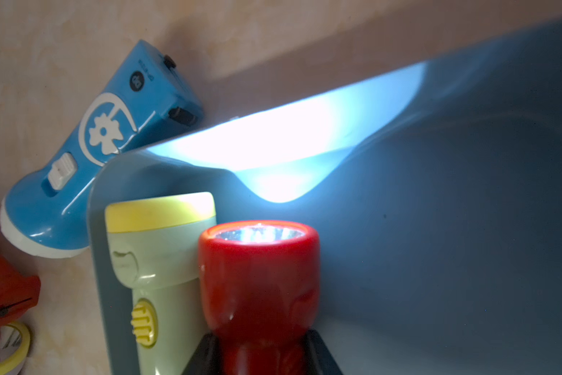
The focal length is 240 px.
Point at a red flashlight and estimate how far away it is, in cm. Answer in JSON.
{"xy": [257, 258], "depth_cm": 7.7}
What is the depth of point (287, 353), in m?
0.08
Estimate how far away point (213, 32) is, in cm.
12.5
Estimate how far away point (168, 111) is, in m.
0.11
